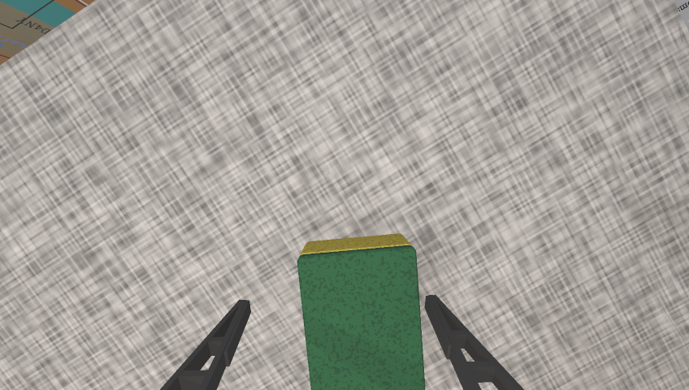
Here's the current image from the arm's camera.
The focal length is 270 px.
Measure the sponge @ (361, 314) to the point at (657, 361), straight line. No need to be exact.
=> 239 mm.
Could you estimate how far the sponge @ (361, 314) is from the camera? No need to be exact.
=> 167 mm.
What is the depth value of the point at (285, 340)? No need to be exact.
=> 208 mm.
